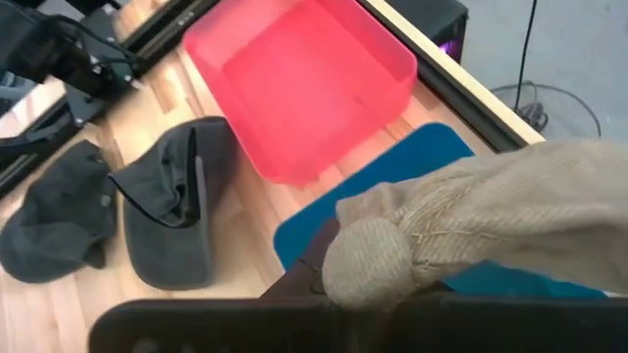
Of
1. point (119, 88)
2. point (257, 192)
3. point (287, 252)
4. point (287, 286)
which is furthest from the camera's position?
point (119, 88)

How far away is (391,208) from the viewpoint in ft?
0.249

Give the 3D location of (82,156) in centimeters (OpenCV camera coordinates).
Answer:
(-32.8, -3.2, 45.4)

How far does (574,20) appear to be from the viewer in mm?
1126

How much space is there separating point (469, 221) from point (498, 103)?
29.1 cm

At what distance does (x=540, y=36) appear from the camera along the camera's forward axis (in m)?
1.148

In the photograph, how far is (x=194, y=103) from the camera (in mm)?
461

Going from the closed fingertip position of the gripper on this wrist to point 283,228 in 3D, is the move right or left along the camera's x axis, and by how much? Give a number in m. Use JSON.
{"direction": "left", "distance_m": 0.036}

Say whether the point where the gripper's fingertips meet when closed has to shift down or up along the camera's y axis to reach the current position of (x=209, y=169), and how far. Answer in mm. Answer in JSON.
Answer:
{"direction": "up", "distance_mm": 29}

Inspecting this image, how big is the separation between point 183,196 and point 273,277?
6.17 inches

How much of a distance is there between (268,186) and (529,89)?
3.779ft

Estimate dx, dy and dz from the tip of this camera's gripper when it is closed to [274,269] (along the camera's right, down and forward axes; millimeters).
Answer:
(-51, 82, 242)

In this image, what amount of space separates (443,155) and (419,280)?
0.235m

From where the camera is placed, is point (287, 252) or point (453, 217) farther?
point (287, 252)

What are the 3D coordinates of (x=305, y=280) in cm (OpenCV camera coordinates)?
(-0.1, 2.0, 6.4)

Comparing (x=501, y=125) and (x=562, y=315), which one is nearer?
(x=562, y=315)

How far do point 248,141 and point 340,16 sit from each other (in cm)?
20.2

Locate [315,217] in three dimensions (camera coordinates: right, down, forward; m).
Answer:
(0.004, 0.035, 0.290)

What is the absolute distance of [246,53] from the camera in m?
0.453

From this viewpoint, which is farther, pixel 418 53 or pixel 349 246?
pixel 418 53

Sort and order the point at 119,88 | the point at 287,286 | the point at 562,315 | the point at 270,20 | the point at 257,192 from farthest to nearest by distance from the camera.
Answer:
the point at 119,88
the point at 270,20
the point at 257,192
the point at 287,286
the point at 562,315

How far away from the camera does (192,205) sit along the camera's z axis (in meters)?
0.370

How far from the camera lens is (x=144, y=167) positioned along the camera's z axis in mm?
427

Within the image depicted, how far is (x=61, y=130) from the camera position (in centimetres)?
52.0

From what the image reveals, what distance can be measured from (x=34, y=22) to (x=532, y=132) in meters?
0.580

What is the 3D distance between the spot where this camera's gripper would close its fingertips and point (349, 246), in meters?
0.042

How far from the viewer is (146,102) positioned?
1.629 feet
